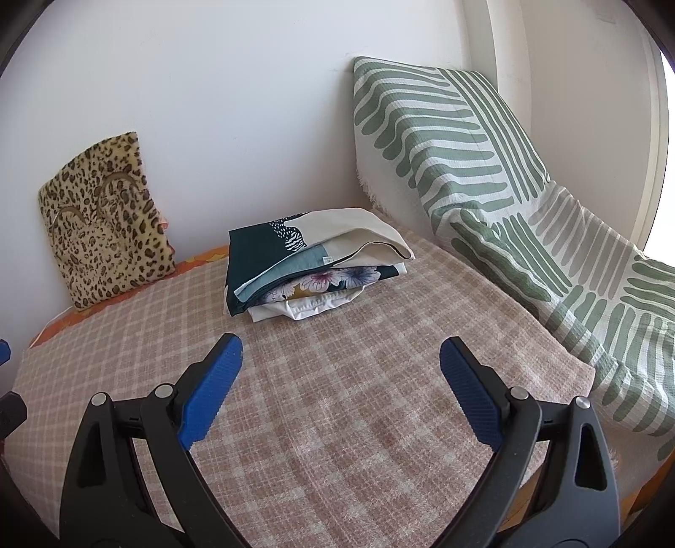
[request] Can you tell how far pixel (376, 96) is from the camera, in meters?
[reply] approx. 0.533 meters
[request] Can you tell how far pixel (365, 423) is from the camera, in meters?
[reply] approx. 0.218 meters
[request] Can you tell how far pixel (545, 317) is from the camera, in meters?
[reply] approx. 0.286 meters
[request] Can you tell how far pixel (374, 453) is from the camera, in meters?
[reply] approx. 0.192 meters
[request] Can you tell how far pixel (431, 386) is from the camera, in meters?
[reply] approx. 0.241 meters
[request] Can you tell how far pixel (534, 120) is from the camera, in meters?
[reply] approx. 0.785 meters
